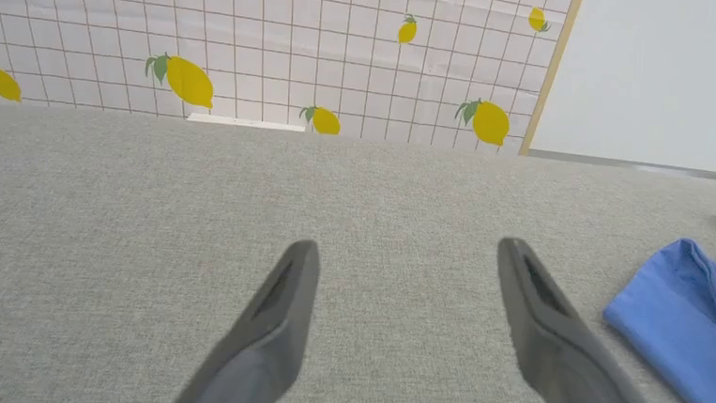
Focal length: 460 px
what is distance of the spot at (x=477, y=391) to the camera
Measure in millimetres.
Around 195 mm.
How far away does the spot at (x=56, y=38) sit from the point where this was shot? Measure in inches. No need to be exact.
I'd estimate 33 in.
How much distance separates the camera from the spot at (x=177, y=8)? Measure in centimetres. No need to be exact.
Depth: 81 cm.
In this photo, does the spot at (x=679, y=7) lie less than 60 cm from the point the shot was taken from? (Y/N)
N.
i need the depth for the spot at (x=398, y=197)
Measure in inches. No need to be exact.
Looks like 13 in.
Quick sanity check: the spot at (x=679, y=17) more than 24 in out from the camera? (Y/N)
Y.
